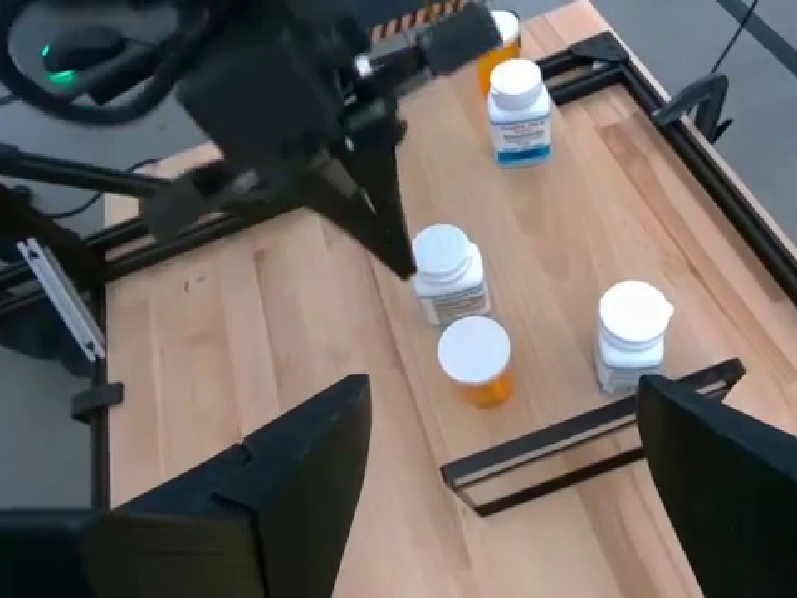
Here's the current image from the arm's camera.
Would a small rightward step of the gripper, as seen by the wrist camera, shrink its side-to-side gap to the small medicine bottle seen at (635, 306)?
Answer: Yes.
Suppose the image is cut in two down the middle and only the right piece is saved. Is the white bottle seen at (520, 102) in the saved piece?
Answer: Yes.
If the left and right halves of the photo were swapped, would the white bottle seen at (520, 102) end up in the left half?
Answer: Yes.
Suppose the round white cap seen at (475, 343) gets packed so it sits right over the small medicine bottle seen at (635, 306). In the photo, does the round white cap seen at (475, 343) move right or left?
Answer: Right.
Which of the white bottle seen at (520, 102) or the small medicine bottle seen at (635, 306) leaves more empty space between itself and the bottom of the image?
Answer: The white bottle.
